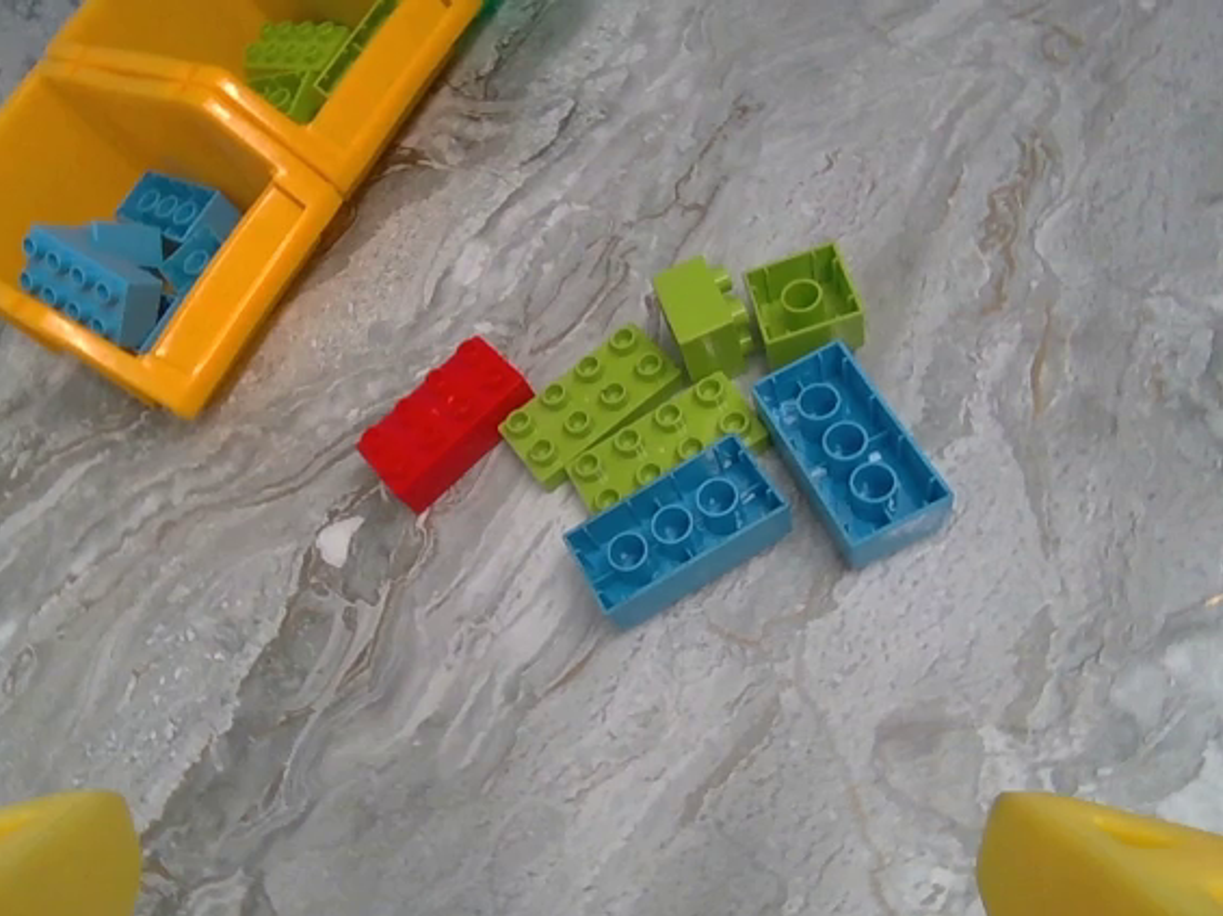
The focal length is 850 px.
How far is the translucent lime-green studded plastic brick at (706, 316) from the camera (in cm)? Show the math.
Actual span: about 4.2 cm
Endpoints: (683, 262), (732, 375)
Apparent span = sqrt((732 - 683)^2 + (375 - 262)^2) = 123 px
Depth = focal length * actual span / apparent span = 850 * 4.2 / 123 = 29.0 cm
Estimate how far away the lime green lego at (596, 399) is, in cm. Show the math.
Actual span: about 6.2 cm
Endpoints: (523, 458), (660, 349)
Apparent span = sqrt((660 - 523)^2 + (458 - 349)^2) = 175 px
Depth = focal length * actual span / apparent span = 850 * 6.2 / 175 = 30.1 cm
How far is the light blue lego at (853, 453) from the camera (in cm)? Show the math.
Actual span: about 6.7 cm
Endpoints: (798, 362), (908, 543)
Apparent span = sqrt((908 - 798)^2 + (543 - 362)^2) = 212 px
Depth = focal length * actual span / apparent span = 850 * 6.7 / 212 = 26.9 cm
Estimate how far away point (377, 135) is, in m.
0.38
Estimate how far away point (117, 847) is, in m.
0.09
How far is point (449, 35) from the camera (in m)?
0.39
